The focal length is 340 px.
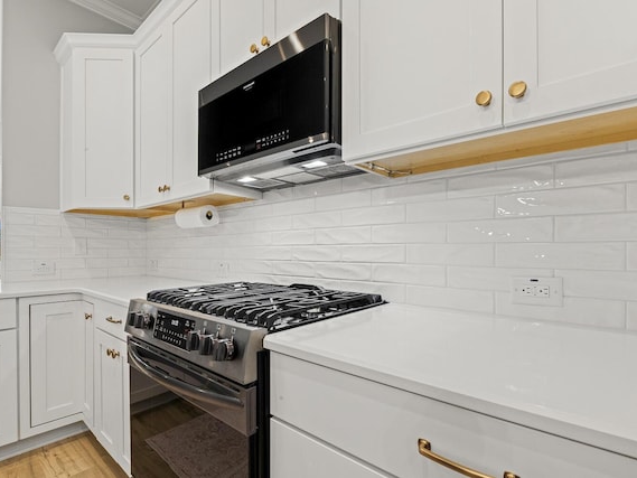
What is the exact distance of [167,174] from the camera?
6.48 ft

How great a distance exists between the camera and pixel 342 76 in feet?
3.79

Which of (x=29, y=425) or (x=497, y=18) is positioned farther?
(x=29, y=425)

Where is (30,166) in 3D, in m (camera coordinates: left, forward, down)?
(2.05, 2.35, -0.52)

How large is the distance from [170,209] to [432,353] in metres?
2.17

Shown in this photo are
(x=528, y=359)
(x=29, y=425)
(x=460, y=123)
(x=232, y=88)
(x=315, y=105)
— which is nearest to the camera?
(x=528, y=359)

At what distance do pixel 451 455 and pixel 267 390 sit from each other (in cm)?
50

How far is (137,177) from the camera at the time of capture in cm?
225

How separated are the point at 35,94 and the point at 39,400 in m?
2.09

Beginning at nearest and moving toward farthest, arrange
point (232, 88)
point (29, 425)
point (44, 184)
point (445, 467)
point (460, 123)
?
1. point (445, 467)
2. point (460, 123)
3. point (232, 88)
4. point (29, 425)
5. point (44, 184)

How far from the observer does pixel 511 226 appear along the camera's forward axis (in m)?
1.10

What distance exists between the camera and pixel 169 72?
1.96 m

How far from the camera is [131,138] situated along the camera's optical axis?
7.54 ft

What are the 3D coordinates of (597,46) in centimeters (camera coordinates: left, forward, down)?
(-57, 72, -40)

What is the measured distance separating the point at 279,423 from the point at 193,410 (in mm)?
391

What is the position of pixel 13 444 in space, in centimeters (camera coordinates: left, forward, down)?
(181, 195, 122)

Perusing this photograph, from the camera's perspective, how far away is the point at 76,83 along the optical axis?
91.8 inches

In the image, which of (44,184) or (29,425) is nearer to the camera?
(29,425)

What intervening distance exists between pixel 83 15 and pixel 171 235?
191 centimetres

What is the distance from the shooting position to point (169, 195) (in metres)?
1.96

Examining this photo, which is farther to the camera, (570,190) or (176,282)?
(176,282)

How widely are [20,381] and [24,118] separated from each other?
1.77m

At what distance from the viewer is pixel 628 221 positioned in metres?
0.93
